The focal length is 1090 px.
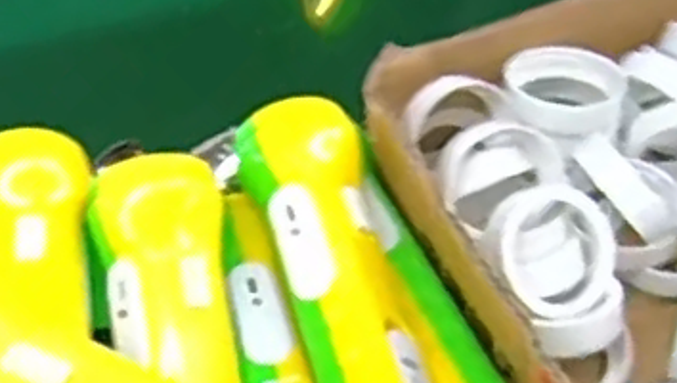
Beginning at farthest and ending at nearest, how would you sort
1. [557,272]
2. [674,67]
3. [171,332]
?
[674,67] → [557,272] → [171,332]

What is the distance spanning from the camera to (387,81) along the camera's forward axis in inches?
18.64

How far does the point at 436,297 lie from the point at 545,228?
0.056 metres

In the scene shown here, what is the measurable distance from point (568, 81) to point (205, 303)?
8.03 inches

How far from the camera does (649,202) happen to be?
1.530 ft

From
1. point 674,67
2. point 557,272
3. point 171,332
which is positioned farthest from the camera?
point 674,67

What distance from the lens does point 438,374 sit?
0.420 metres

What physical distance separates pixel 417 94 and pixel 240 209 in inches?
3.63

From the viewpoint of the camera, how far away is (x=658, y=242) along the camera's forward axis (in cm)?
46.3

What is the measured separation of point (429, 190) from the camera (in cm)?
43.0

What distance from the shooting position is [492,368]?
430 millimetres

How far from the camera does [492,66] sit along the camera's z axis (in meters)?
0.502

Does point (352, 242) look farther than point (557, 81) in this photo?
No

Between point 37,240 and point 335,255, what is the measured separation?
0.114m

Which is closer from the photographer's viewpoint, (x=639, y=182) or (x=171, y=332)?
(x=171, y=332)

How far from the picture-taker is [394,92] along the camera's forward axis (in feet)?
1.562

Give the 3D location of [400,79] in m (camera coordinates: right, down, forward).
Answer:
(0.027, -0.049, 0.479)

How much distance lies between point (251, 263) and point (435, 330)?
8.0 cm

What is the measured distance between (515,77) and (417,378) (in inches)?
6.57

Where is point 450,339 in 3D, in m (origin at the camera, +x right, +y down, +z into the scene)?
(0.044, 0.059, 0.435)

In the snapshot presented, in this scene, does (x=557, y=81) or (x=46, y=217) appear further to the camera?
(x=557, y=81)

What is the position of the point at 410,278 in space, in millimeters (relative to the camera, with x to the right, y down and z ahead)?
(30, 36, 454)

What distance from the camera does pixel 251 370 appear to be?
41.7 centimetres
